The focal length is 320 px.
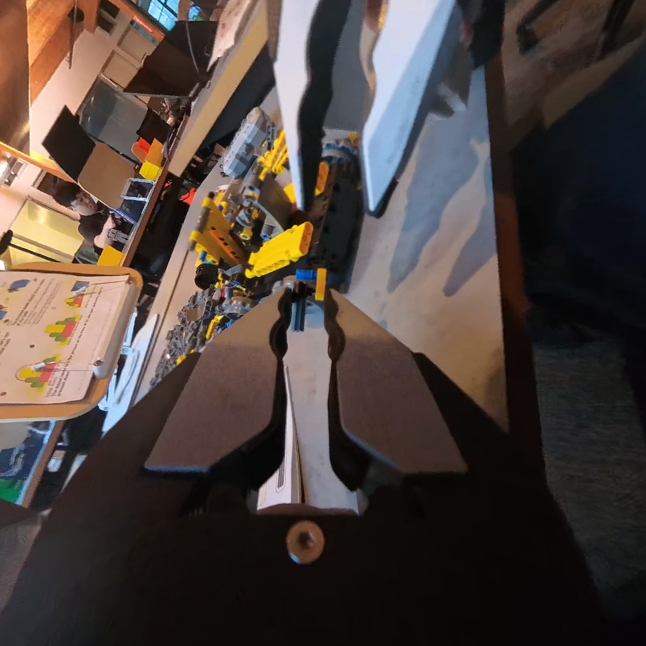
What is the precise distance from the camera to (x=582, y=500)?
0.60 metres

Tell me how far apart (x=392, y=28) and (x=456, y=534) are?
14.0 centimetres

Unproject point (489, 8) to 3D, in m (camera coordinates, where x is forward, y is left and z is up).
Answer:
(0.162, -0.083, 0.158)

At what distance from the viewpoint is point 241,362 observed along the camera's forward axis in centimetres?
9.0

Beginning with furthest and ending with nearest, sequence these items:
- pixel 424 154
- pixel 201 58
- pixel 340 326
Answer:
pixel 201 58, pixel 424 154, pixel 340 326

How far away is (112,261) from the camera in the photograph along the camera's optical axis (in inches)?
73.07

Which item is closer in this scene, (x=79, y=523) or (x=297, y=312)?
(x=79, y=523)

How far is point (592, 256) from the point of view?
238mm

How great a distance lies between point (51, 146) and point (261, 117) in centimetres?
169.6

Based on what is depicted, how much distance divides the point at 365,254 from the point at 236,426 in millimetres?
160

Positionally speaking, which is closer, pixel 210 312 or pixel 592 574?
pixel 210 312

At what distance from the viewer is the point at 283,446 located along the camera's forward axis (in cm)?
7.8

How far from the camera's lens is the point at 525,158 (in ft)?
0.88

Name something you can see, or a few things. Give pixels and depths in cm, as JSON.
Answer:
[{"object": "printed sheet", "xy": [26, 337], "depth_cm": 48.3}]

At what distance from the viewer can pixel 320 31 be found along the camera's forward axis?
0.420 ft

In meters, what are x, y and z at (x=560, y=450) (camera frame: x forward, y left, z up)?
(0.649, -0.465, -0.252)

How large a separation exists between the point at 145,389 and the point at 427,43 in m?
0.56

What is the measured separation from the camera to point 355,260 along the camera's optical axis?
213 mm
